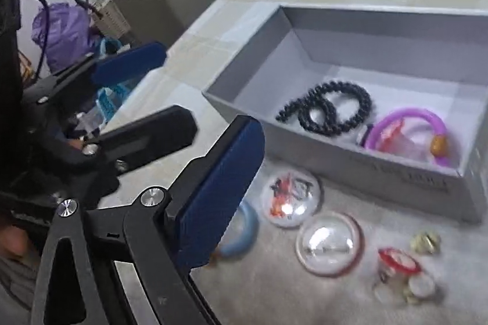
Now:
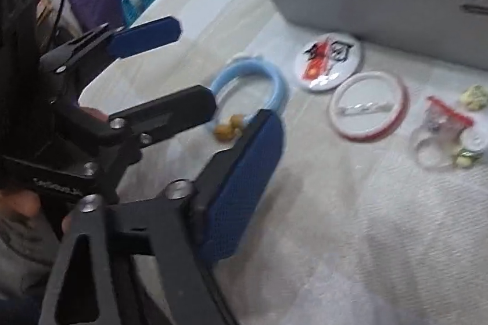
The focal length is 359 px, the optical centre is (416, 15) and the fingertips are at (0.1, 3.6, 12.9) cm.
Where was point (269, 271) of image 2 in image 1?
out of view
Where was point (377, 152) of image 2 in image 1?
[339, 287]
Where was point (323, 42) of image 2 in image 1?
[286, 177]
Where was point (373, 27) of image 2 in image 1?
[329, 169]
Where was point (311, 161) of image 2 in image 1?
[281, 292]
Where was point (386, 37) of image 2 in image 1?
[341, 178]
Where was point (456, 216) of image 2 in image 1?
out of view
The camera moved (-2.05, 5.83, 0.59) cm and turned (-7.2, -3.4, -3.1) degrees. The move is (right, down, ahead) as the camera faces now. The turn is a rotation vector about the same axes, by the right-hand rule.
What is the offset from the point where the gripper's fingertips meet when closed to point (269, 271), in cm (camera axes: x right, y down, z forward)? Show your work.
Match in image 1: out of view, so can't triangulate
Depth by eye ~ 12.1 cm
Right of the camera ~ -6.6 cm
Down from the camera ~ 11.6 cm
Offset = (right, down, depth) - fingertips = (-6.6, 11.6, 12.1) - (0.1, 3.6, 12.9) = (-6.7, 8.0, -0.8) cm
Between the fingers? no
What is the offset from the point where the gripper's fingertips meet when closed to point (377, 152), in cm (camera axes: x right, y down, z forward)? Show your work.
Match in image 1: (339, 287)
Lens distortion: too large to triangulate
Depth by eye ~ 15.9 cm
Right of the camera ~ -1.8 cm
Down from the camera ~ 6.4 cm
Offset = (right, down, depth) - fingertips = (-1.8, 6.4, 15.9) - (0.1, 3.6, 12.9) = (-1.9, 2.8, 3.0) cm
Between the fingers? no
